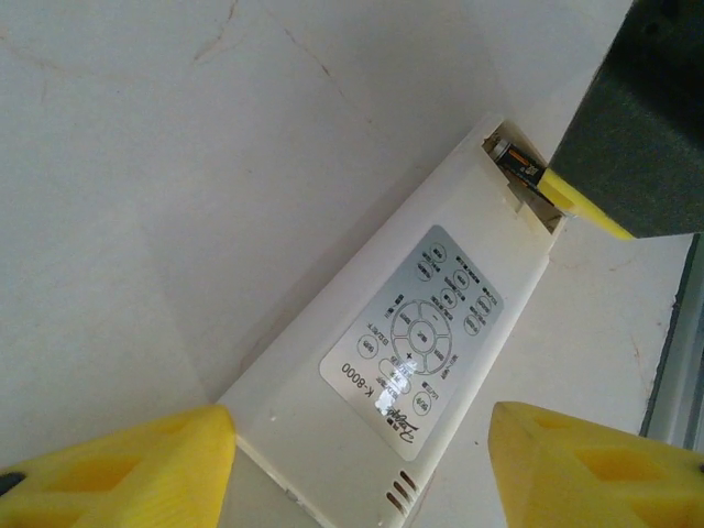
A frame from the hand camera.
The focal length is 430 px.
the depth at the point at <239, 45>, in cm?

13.4 centimetres.

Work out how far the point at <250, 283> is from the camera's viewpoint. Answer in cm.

It's 11.7 centimetres away.

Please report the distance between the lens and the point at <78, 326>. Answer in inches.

Looks like 3.7 inches.

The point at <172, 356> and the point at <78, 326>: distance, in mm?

I'd say 21 millimetres.

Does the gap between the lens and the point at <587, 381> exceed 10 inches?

No

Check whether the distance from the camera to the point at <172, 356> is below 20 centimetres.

Yes

